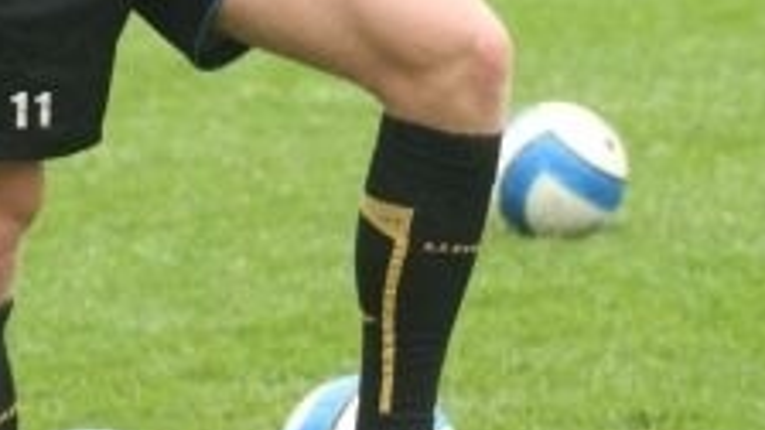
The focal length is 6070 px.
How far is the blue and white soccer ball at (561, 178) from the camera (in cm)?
1210.6
